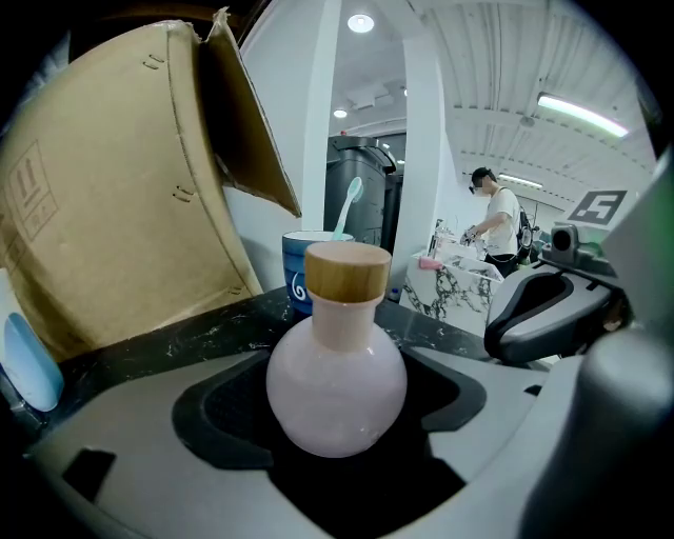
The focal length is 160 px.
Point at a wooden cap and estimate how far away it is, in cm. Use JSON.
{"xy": [348, 272], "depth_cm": 5.8}
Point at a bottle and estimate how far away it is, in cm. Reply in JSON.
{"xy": [335, 371], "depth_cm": 6.4}
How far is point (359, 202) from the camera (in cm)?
73.4
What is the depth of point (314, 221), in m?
0.522
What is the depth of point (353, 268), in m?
0.057
